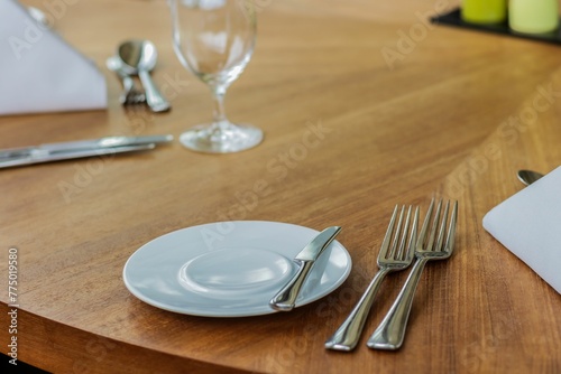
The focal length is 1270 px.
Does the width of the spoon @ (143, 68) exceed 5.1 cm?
no
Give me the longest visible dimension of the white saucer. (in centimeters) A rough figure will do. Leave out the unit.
16
